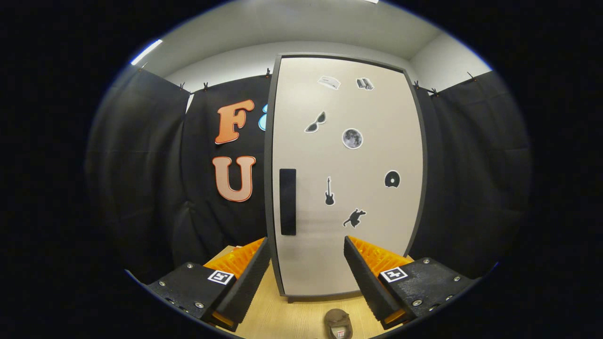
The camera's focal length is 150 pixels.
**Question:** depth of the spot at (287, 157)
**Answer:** 289 millimeters

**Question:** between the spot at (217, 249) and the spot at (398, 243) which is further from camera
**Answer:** The spot at (217, 249)

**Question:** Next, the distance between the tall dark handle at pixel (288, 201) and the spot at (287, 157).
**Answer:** 94 millimeters

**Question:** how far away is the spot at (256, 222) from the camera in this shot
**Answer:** 845 millimeters

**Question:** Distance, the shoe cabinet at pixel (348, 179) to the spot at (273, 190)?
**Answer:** 147 millimeters

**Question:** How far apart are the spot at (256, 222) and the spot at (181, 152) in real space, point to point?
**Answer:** 798 millimeters

